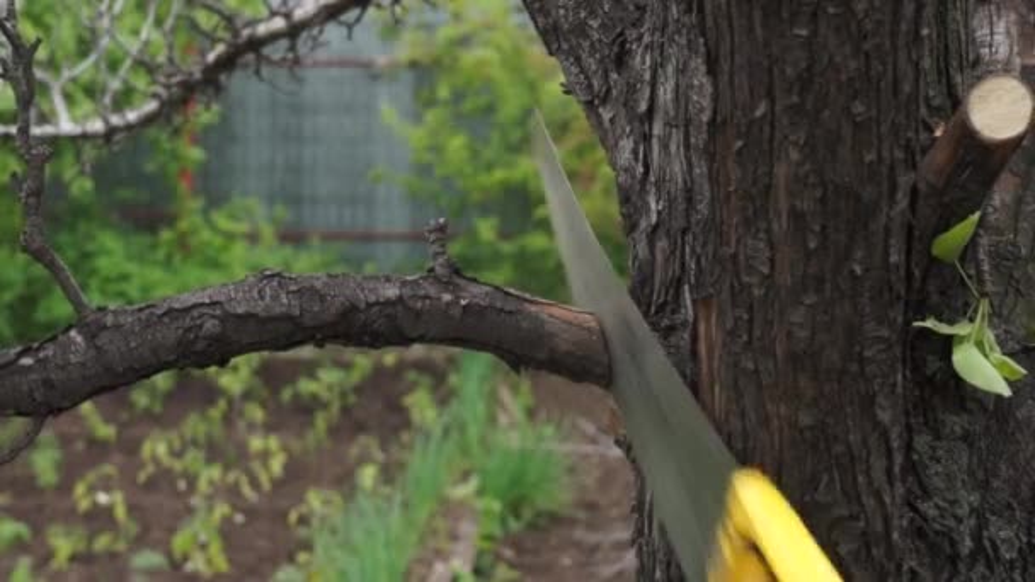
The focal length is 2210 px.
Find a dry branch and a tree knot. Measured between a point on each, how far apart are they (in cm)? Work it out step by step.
Dry branch: pixel (969, 155), depth ~ 101.9 cm
Tree knot: pixel (440, 249), depth ~ 115.1 cm
Offset in the image plane ~ 25.3 cm
Depth offset = 115.1 - 101.9 = 13.2 cm
Distance = sqrt(offset in the image plane**2 + depth offset**2) = sqrt(25.3**2 + 13.2**2) = 28.5 cm
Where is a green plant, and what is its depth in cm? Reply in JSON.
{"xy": [974, 325], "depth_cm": 106.7}
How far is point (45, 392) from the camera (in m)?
1.106
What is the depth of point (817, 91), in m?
0.995
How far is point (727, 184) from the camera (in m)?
1.027
